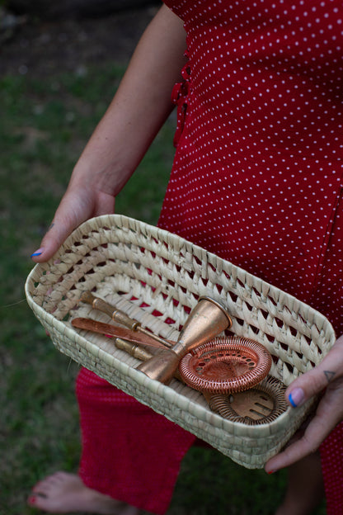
Query: Distance from camera to point (98, 174): does it exceed 54 in?
Result: No.
Query: Distance from camera to point (194, 180): does it exceed 67 in?
Result: No.
Query: Distance from camera to the perforated copper disc at pixel (226, 366): does it exceed 20 in?
Result: Yes.
Query: Distance from camera to point (91, 269): does it exceed 17 in?
Result: Yes.
Query: Distance from camera to point (101, 437): does it exceed 20 in?
Result: Yes.
Query: What's the straight distance from the perforated copper disc at pixel (226, 366) over to point (98, 174)? [inches]
Result: 11
Query: I'm wondering how far point (194, 180) is from point (101, 437). [inches]
Result: 14
